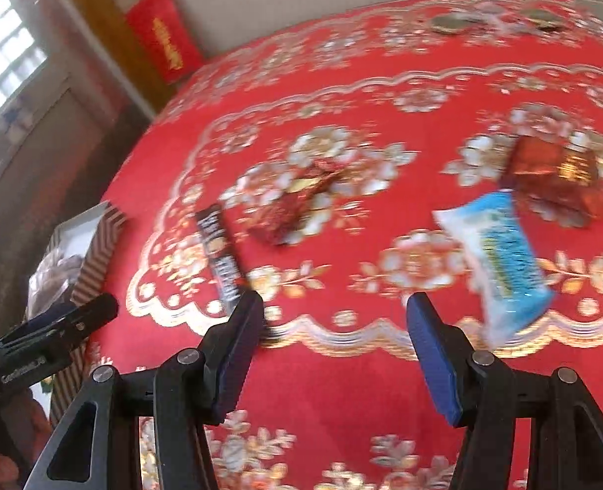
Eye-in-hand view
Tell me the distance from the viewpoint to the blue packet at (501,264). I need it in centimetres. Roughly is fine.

approximately 13 cm

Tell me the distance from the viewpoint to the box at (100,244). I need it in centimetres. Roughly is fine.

approximately 32 cm

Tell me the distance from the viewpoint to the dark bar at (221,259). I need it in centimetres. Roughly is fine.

approximately 23 cm

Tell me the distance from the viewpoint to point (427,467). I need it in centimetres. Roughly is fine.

approximately 11 cm

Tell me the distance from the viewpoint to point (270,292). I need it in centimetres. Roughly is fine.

approximately 21 cm

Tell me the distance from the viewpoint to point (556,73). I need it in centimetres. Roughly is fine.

approximately 19 cm

